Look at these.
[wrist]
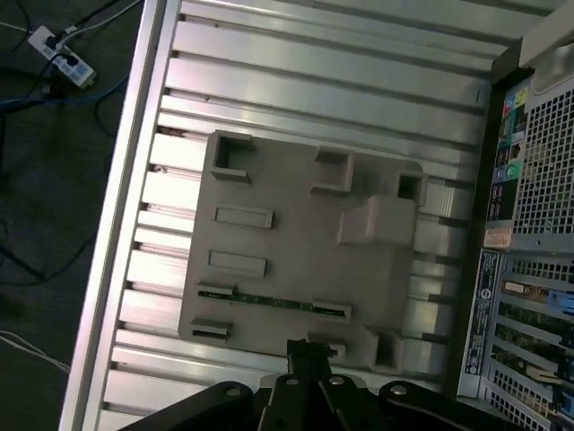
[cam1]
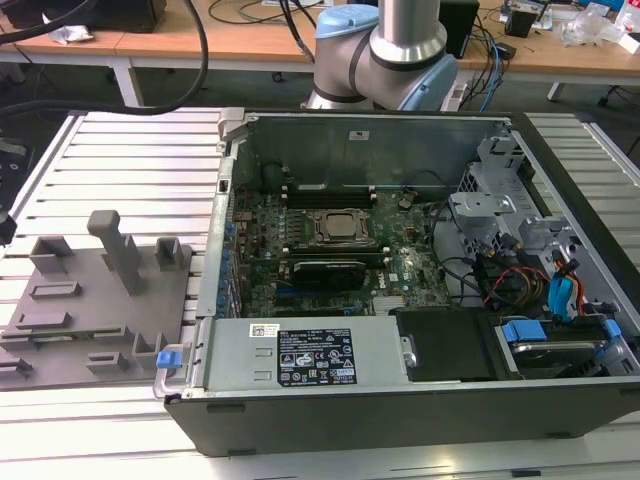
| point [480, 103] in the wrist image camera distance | 14.4 inches |
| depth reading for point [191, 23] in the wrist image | 14.3 inches |
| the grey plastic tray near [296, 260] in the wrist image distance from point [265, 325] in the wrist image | 2.7 inches |
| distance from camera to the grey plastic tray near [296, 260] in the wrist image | 13.7 inches |
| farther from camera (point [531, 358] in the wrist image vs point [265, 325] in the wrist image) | Point [265, 325] in the wrist image |
